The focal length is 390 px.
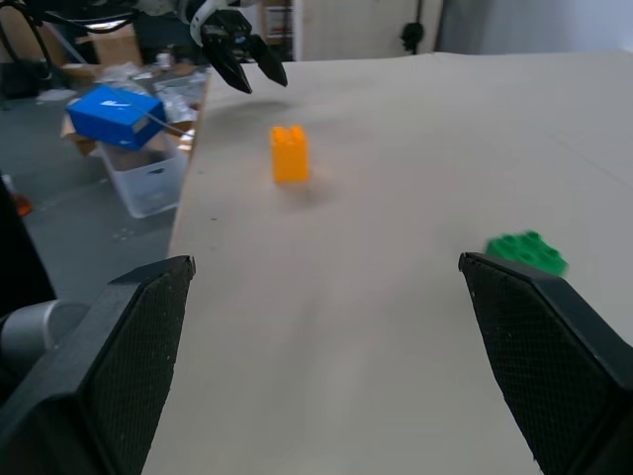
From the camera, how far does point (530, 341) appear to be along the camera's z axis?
7.1 centimetres

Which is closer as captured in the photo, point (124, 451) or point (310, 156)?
point (124, 451)

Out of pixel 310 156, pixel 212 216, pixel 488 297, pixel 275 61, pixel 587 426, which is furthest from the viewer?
pixel 275 61

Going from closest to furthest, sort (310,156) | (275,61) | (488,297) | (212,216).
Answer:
(488,297) < (212,216) < (310,156) < (275,61)

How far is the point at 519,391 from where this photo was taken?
74 mm

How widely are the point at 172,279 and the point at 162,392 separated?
0.91 inches

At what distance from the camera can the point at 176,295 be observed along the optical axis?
0.288 ft

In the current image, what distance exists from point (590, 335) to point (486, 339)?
2.9 centimetres

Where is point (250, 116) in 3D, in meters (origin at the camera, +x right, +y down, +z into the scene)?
(-0.074, -0.147, 0.483)

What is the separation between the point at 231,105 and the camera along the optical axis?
511 mm

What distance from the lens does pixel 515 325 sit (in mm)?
76

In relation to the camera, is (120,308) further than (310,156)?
No

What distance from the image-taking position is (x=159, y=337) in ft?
0.254

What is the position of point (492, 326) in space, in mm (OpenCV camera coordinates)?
(40, 20, 86)

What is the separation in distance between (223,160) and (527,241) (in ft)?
0.914

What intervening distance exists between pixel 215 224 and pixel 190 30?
280 millimetres

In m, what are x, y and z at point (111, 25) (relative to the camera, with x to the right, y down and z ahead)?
(-0.216, -0.228, 0.422)

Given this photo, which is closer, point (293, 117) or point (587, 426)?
point (587, 426)

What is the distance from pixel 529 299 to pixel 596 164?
39.8 cm

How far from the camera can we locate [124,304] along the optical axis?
68mm

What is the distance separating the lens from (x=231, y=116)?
48.3 centimetres

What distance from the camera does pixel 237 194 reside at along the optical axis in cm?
33.9
